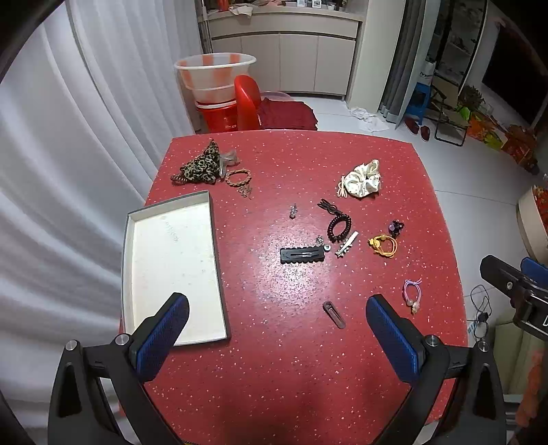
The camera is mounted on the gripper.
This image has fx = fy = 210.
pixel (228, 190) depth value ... 457mm
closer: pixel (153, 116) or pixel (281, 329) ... pixel (281, 329)
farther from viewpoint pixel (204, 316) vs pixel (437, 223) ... pixel (437, 223)
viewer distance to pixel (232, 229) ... 414mm
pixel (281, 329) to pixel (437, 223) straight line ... 440mm
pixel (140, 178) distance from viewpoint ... 645mm
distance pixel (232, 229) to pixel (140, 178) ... 512mm
